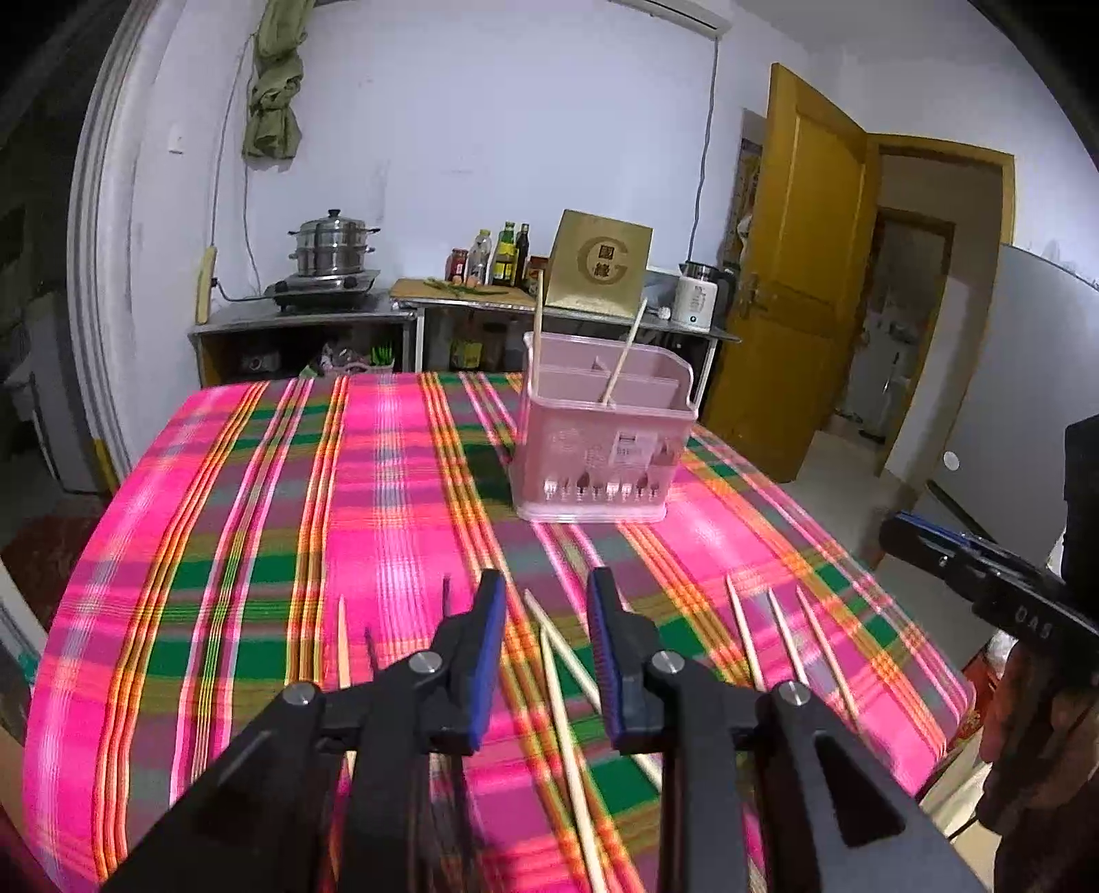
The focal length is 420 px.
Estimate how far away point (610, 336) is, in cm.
161.5
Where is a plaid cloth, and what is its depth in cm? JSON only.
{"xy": [288, 503], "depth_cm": 32.7}
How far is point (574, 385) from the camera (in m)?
0.357
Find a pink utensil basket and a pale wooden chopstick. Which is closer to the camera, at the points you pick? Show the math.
Pink utensil basket: pixel (585, 460), depth ~ 34.8 cm
Pale wooden chopstick: pixel (646, 764), depth ~ 18.7 cm
Compare the depths: 18.7 < 34.8
Answer: pale wooden chopstick
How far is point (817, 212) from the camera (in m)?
1.236
